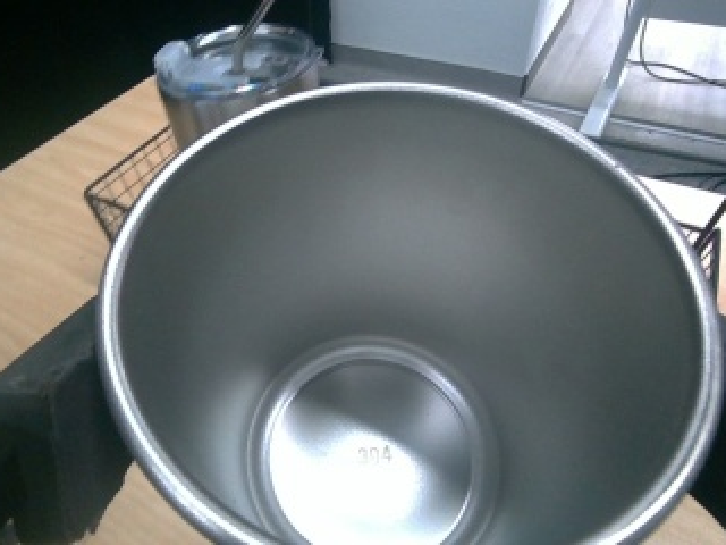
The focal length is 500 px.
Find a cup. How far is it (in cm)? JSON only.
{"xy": [407, 330], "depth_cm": 11.7}
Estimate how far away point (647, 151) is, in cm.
149.4
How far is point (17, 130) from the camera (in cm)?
116.3
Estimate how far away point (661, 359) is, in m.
0.07
